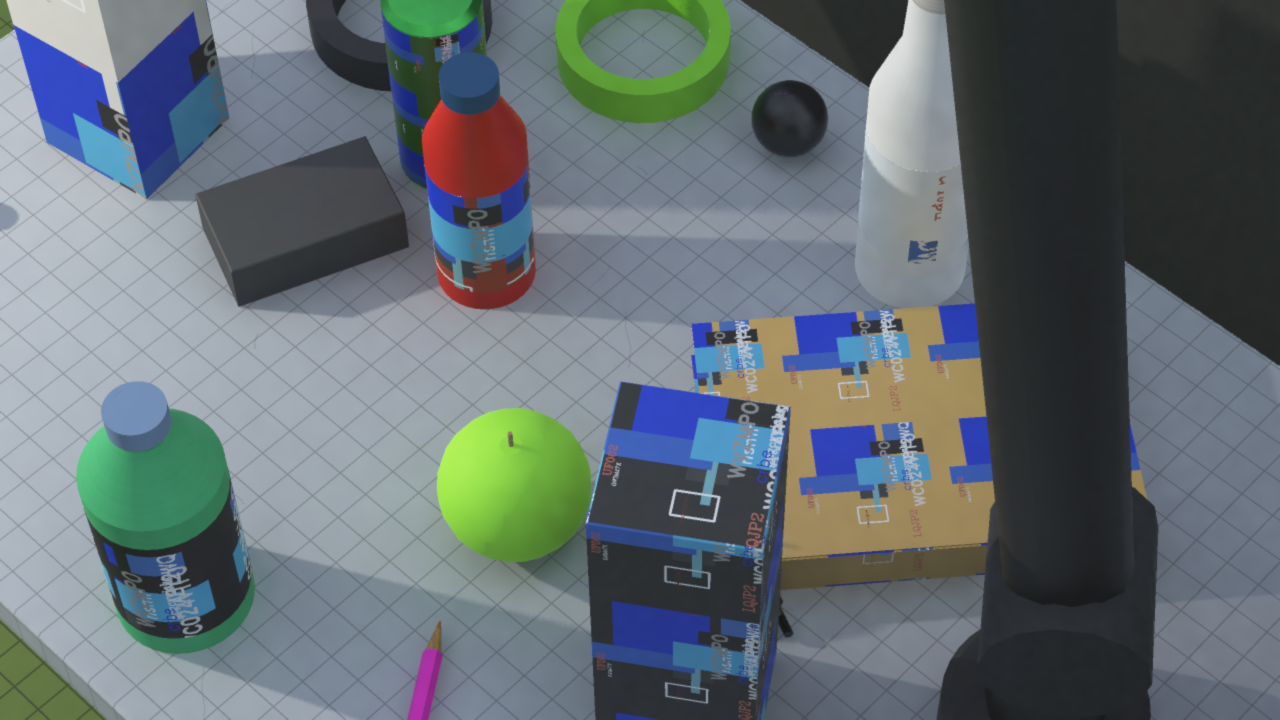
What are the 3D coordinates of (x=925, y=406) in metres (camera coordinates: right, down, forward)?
(0.146, 0.024, 1.418)

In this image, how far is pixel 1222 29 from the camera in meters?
1.658

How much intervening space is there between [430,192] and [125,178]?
203mm

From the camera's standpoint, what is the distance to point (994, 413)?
110.2cm

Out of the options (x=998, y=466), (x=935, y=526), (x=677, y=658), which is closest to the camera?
(x=998, y=466)

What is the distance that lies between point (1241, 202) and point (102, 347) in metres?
0.721

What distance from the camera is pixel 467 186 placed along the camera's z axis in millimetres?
1410

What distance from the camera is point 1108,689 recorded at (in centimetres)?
121.5

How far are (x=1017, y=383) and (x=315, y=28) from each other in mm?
642

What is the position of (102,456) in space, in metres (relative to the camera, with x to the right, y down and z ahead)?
(-0.247, 0.044, 1.278)

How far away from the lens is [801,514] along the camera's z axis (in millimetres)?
1381

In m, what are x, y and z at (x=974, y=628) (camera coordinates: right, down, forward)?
(0.165, 0.133, 1.375)

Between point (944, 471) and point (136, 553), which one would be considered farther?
point (944, 471)

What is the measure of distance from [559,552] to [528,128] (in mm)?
282

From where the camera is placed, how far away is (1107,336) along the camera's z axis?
1.051 meters

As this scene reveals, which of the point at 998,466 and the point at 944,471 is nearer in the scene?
the point at 998,466

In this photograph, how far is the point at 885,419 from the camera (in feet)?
4.639

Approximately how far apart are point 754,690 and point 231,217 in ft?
1.402

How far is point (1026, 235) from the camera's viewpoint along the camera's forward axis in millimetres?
992

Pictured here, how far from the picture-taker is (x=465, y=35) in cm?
144.4

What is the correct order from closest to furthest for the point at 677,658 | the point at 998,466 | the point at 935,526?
the point at 998,466
the point at 677,658
the point at 935,526

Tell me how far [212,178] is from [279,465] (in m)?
0.200
